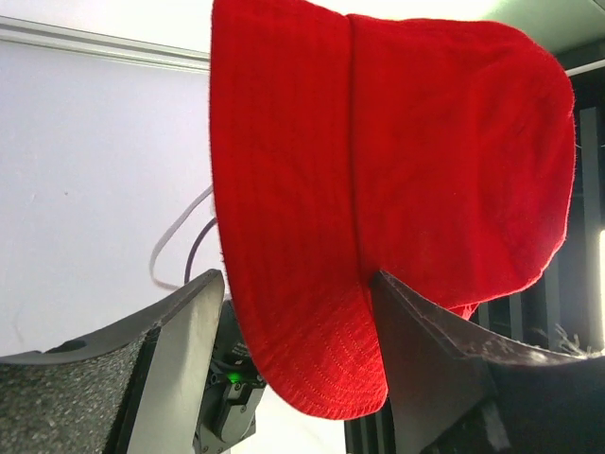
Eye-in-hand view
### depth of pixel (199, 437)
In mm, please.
321 mm

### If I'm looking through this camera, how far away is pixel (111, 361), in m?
0.065 m

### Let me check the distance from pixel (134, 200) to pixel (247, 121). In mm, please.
626 mm

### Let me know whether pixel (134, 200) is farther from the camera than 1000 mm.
no

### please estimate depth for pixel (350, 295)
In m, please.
0.150 m

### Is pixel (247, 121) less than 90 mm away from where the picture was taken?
no

